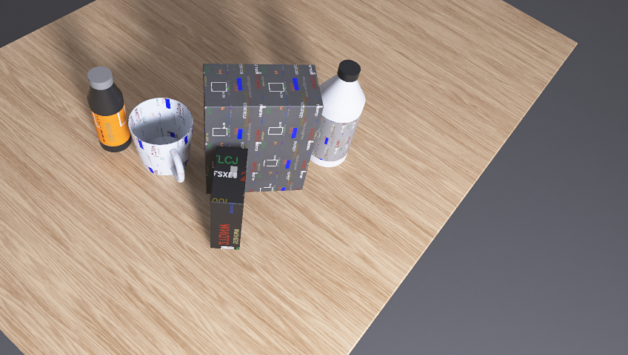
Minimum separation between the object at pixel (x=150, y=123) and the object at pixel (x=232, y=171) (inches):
1.7
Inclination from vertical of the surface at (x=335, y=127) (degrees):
0
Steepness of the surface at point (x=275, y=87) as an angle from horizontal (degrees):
0
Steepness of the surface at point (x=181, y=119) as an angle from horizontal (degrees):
85
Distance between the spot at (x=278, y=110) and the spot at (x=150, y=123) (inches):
9.6
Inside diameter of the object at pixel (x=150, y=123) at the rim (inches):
3.3
